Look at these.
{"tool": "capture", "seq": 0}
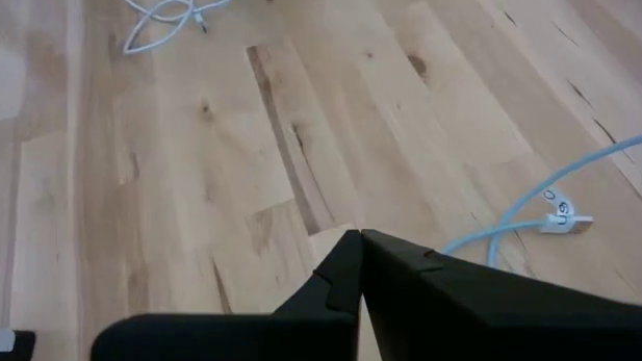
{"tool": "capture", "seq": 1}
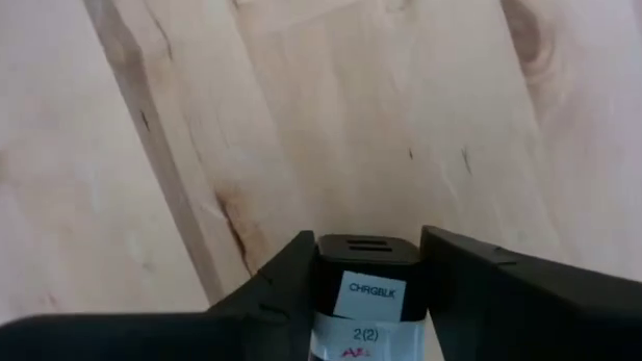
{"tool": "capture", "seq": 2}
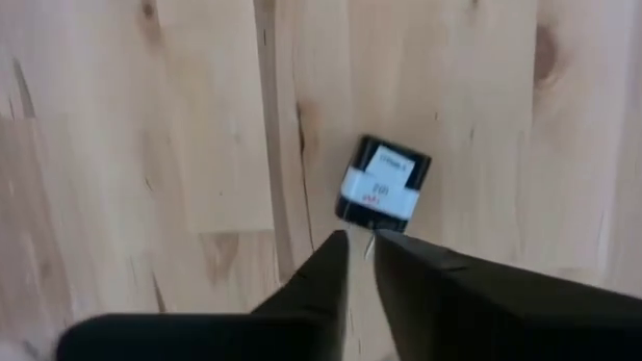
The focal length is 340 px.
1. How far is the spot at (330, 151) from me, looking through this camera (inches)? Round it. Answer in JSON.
{"value_in": 7}
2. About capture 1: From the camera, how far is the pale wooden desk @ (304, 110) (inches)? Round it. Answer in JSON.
{"value_in": 4}
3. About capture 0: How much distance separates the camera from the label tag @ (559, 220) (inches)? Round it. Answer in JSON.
{"value_in": 8}
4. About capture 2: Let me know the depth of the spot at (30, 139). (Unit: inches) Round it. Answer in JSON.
{"value_in": 7}
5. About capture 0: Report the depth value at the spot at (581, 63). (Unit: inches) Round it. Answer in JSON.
{"value_in": 11}
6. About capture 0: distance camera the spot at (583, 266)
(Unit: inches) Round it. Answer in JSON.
{"value_in": 8}
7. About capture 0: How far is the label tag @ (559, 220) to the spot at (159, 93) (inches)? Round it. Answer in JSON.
{"value_in": 13}
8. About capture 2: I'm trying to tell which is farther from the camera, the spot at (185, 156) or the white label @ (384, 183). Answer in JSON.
{"value": "spot at (185, 156)"}
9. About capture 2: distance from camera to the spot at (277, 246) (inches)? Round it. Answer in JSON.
{"value_in": 7}
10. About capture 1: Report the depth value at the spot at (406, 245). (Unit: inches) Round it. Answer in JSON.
{"value_in": 4}
